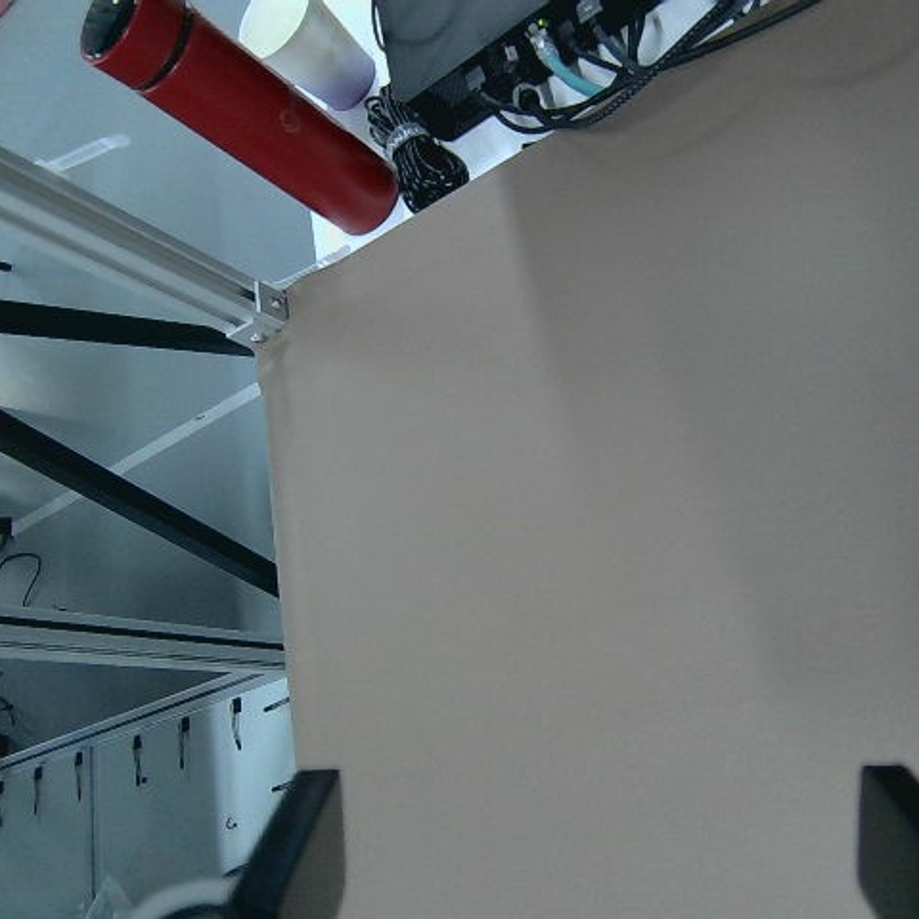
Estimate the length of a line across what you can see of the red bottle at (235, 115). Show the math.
Actual span ≈ 5.8 cm
Edge pixels: (217, 144), (266, 69)
Span in the image = √((266 - 217)² + (144 - 69)²) = 90 px
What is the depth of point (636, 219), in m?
0.48
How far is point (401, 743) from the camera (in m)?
0.47
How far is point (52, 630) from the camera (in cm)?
102.8
